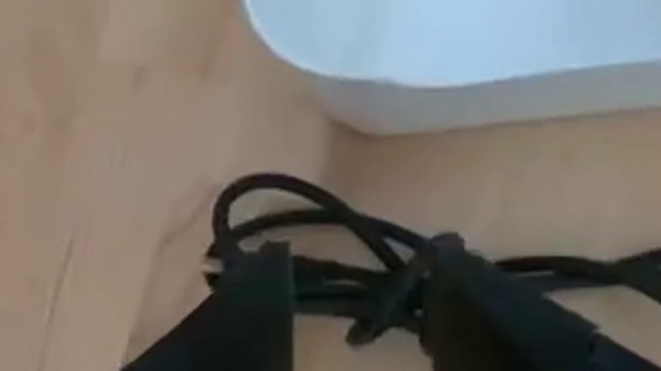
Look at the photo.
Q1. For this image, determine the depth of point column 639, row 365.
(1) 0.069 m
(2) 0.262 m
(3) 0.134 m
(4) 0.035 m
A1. (1) 0.069 m

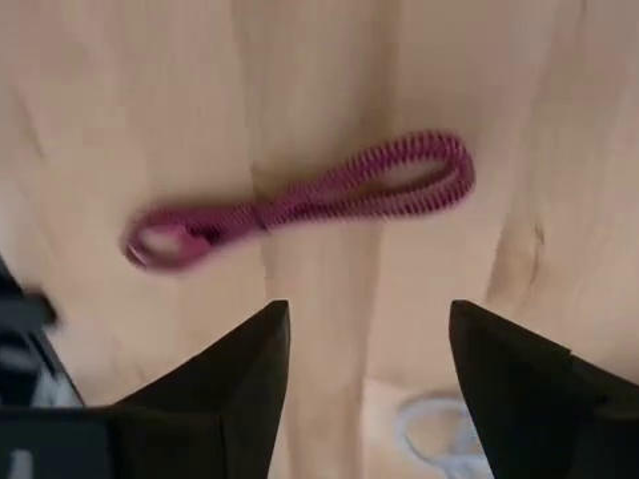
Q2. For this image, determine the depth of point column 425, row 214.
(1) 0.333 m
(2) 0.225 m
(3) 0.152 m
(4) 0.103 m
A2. (3) 0.152 m

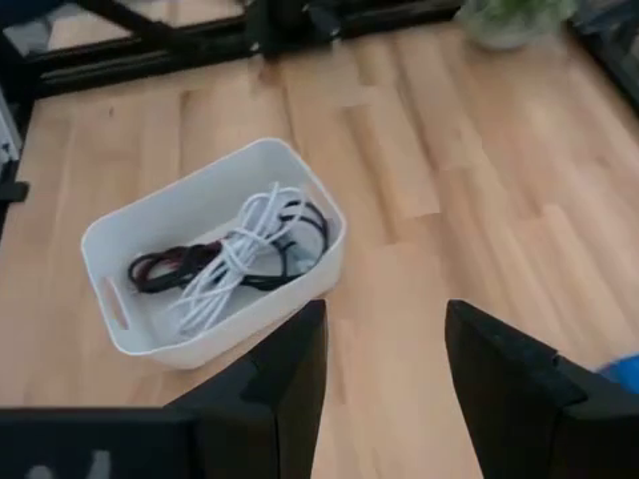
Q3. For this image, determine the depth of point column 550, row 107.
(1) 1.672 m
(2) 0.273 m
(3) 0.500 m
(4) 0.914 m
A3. (3) 0.500 m

